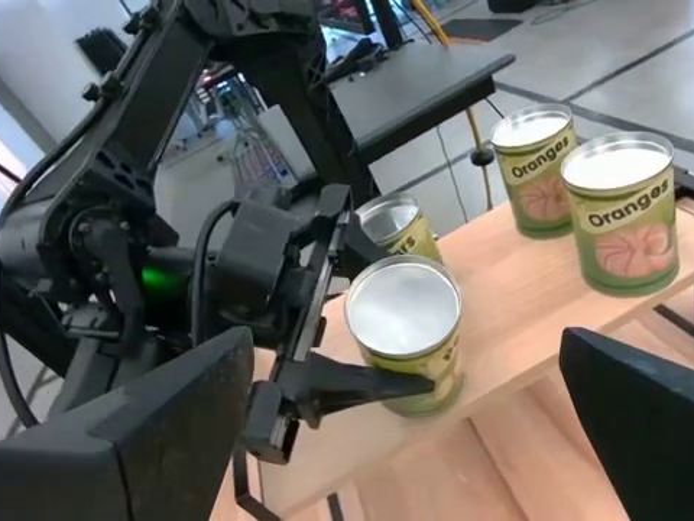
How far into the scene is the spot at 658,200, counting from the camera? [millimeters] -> 287 mm
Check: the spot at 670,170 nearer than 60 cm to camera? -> yes
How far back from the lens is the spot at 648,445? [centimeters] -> 7.7 cm
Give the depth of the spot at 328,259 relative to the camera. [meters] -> 0.315 m
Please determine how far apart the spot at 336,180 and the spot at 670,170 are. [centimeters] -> 29.0 cm
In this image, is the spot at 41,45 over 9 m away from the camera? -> no
